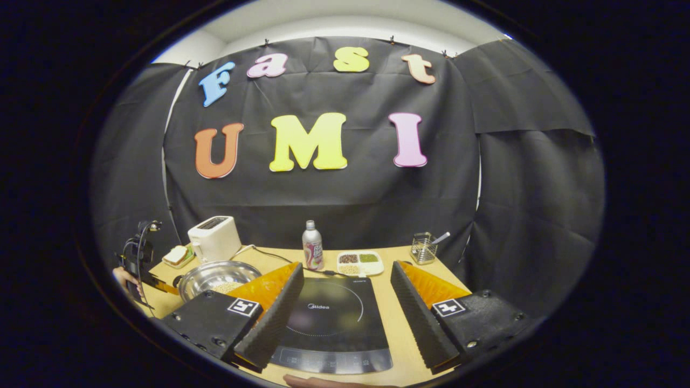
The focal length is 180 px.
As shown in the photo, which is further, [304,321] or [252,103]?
[252,103]

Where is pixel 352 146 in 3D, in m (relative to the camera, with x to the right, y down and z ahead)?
(0.024, -0.276, 0.769)

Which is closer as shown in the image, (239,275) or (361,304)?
(361,304)

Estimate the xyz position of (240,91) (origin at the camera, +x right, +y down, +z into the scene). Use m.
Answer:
(-0.573, -0.650, 0.611)

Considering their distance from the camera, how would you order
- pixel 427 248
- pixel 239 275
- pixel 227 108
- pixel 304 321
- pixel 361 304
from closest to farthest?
pixel 304 321
pixel 361 304
pixel 239 275
pixel 427 248
pixel 227 108

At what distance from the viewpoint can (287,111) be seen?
0.725 meters

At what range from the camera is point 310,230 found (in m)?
0.536

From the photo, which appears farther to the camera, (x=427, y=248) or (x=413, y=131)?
(x=413, y=131)

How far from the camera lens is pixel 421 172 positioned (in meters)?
0.773

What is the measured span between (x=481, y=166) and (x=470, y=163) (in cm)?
7.5

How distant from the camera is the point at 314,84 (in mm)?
714

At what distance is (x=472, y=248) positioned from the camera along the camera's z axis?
0.769 meters

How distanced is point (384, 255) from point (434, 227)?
370mm

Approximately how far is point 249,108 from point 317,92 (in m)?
0.363

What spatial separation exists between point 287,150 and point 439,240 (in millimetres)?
767

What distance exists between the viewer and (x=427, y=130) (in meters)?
0.734

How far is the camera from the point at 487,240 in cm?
66.9

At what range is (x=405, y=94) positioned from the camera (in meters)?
0.720

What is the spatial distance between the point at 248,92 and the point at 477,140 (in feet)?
4.238

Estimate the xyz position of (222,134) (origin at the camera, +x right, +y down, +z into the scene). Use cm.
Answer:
(-63.7, -37.1, 65.5)

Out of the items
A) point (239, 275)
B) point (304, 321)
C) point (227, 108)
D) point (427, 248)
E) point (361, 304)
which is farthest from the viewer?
point (227, 108)

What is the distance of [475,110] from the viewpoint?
2.173 feet

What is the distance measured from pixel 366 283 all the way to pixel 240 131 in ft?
2.974
